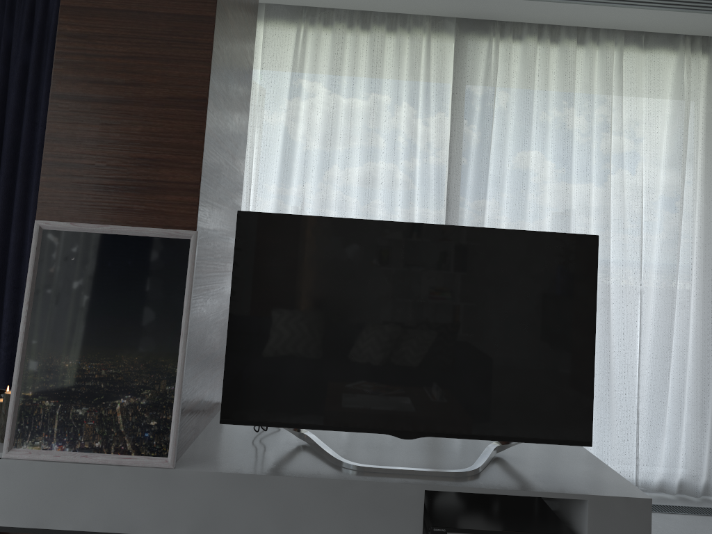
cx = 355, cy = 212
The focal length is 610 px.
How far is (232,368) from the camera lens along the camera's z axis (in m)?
2.02

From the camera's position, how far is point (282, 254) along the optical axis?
2061 millimetres

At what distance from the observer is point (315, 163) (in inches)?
138

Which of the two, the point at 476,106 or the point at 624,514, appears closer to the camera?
the point at 624,514

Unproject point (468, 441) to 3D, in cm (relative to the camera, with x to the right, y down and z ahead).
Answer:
(42, 86, 230)

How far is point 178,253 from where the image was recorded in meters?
1.90

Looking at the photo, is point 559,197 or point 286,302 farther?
point 559,197

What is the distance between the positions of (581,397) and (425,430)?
0.53 m

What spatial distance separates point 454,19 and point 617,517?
8.80 feet

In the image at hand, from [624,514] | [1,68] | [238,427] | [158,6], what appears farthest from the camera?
[1,68]

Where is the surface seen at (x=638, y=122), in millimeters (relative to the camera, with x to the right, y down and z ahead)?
(1604, -508, 3486)

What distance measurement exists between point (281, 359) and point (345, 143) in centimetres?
170

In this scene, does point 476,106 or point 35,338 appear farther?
point 476,106

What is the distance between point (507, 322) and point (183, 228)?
110 cm

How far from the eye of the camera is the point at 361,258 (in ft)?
6.78

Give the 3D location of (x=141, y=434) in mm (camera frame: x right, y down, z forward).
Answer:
(-635, 657, 1818)

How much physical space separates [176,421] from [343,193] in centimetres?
183

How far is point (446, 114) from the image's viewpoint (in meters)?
3.50

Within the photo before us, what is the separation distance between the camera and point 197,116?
1.94 metres

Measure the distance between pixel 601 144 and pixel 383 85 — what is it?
1.28 meters

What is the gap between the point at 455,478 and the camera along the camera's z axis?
1.88m

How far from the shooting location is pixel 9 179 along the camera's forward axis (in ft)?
10.9

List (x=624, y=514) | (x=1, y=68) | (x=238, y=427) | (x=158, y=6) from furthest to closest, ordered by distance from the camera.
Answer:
(x=1, y=68), (x=238, y=427), (x=158, y=6), (x=624, y=514)
